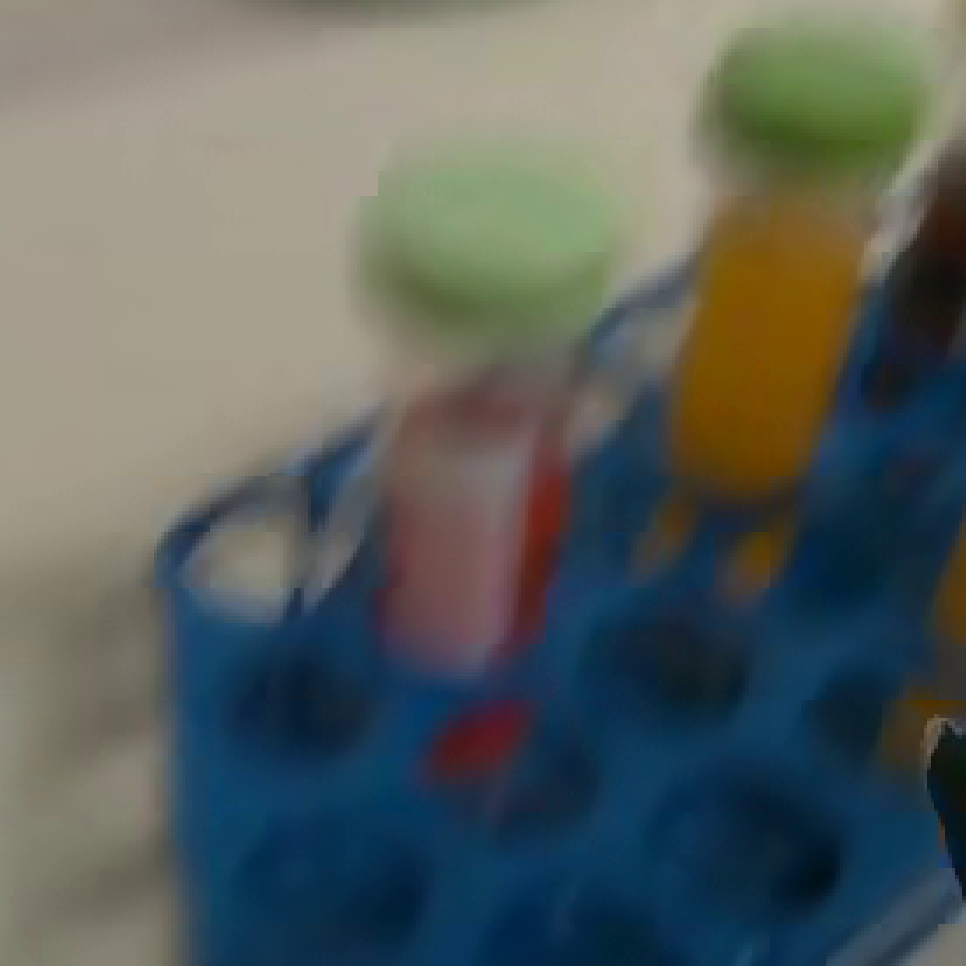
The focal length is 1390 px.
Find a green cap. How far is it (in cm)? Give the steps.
Pixel: (824, 99)
Edges: (709, 87), (929, 104)
Size in pixels = sqrt((929 - 709)**2 + (104 - 87)**2) = 221 px
Real size ~ 3.4 cm
Distance from the camera = focal length * real size / size in pixels = 1390 * 3.4 / 221 = 21.4 cm
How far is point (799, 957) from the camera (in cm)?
18.8
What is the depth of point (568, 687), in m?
0.225
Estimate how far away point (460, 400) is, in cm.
19.3
